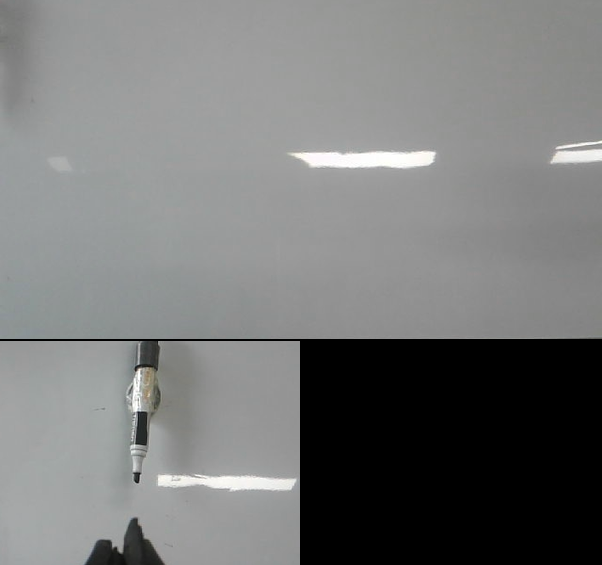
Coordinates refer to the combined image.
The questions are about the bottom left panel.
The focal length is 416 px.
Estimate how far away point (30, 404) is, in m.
0.37
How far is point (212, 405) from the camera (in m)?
0.37
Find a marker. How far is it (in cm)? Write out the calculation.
Pixel: (142, 404)
Opposite edges: (127, 402), (160, 402)
Apparent size = 160 - 127 = 33 px
Real size ≈ 2.9 cm
Distance = focal length × real size / apparent size = 416 × 2.9 / 33 = 36.6 cm
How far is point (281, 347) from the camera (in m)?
0.37
